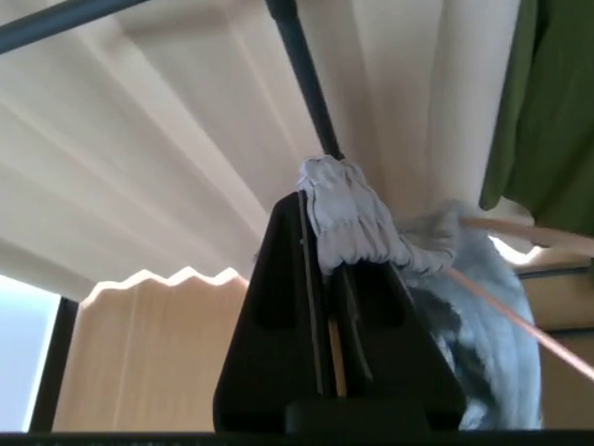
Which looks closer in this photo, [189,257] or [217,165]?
[217,165]

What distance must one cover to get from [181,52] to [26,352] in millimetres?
1186

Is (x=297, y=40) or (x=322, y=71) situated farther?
(x=322, y=71)

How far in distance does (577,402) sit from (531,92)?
842mm

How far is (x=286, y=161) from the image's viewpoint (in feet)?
2.791

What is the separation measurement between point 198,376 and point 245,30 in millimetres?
1151

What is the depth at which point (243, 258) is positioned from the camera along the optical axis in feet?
4.023

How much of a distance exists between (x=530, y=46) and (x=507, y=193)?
1.176 ft

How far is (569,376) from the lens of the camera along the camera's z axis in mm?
1040

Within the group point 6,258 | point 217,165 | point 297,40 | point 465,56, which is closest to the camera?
point 297,40

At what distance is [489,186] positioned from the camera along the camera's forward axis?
2.545ft

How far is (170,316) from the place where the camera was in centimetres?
150.2

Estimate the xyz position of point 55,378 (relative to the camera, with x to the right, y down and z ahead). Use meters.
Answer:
(-0.853, 0.547, 1.407)

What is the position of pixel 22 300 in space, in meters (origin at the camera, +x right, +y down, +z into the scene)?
(-0.882, 0.249, 1.281)

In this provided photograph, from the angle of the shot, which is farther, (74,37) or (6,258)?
(6,258)

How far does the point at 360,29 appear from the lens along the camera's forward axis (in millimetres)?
590

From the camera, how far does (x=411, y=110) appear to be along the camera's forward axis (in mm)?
720

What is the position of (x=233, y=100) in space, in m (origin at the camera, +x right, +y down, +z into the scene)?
(-0.105, -0.197, 0.660)

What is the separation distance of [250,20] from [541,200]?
22.56 inches

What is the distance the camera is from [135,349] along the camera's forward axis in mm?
1486

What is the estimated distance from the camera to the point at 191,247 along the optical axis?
115.3 centimetres

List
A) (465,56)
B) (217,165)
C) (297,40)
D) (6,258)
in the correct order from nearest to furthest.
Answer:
1. (297,40)
2. (465,56)
3. (217,165)
4. (6,258)

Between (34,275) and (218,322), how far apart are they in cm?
64.0
